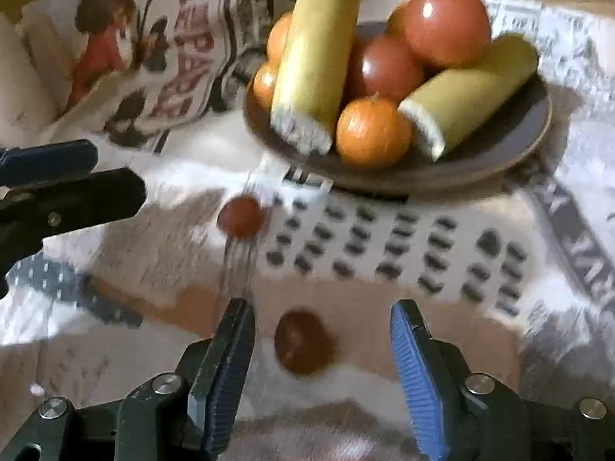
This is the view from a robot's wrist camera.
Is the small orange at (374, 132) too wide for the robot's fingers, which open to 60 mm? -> No
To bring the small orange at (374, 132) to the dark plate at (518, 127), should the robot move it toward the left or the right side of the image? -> Right
